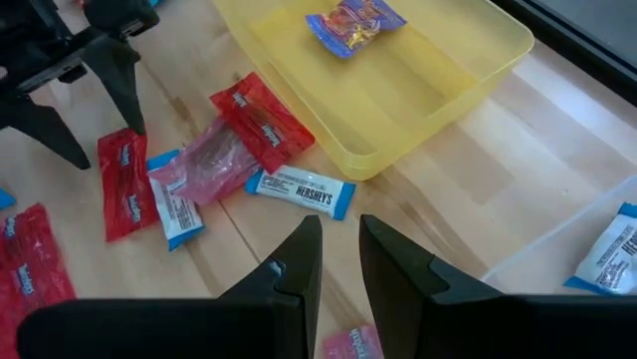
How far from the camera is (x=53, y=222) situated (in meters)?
0.290

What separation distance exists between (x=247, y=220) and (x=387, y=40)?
23.9 cm

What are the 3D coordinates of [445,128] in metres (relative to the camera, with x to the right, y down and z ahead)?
(0.119, -0.047, 0.302)

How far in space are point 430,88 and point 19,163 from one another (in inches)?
16.26

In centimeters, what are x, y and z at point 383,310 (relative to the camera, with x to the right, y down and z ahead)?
(1.7, 3.5, 8.6)

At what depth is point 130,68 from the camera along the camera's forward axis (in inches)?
11.66

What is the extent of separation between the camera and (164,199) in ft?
0.897

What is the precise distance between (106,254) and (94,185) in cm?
7.1

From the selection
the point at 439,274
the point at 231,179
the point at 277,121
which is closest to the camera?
the point at 439,274

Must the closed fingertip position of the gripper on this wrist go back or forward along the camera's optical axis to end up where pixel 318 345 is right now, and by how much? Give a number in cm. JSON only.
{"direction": "forward", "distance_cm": 12.8}

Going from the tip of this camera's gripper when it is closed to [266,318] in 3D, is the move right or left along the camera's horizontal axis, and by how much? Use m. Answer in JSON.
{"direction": "left", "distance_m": 0.016}

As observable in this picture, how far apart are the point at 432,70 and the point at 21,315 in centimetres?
41.8

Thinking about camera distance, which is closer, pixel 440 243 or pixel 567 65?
pixel 440 243

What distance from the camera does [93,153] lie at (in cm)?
31.7

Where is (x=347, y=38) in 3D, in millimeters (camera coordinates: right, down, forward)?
(31, -143, 331)

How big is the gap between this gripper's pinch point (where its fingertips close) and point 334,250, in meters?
0.160

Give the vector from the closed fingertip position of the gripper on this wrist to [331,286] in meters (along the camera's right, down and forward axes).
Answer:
(0.000, 0.066, 0.144)

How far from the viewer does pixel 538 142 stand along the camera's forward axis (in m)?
0.290

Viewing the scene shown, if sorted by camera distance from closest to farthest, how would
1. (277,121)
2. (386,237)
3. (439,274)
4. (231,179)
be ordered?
(439,274) < (386,237) < (231,179) < (277,121)

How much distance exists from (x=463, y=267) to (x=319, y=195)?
0.126 metres

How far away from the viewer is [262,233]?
10.77 inches

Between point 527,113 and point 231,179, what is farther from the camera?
point 527,113

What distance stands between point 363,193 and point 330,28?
0.181 m

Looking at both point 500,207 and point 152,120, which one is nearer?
point 500,207

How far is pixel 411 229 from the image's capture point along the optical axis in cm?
26.6

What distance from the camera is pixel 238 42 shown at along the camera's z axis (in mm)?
362

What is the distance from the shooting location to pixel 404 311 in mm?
72
